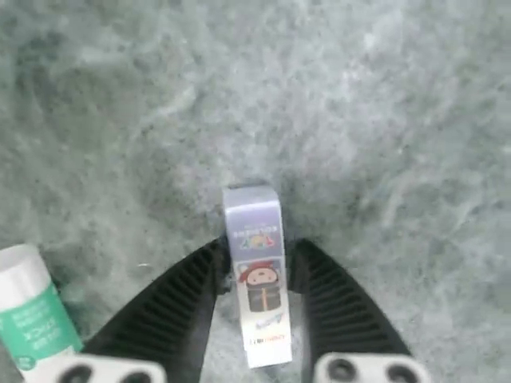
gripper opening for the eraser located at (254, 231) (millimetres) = 17
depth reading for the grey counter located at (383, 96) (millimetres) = 107
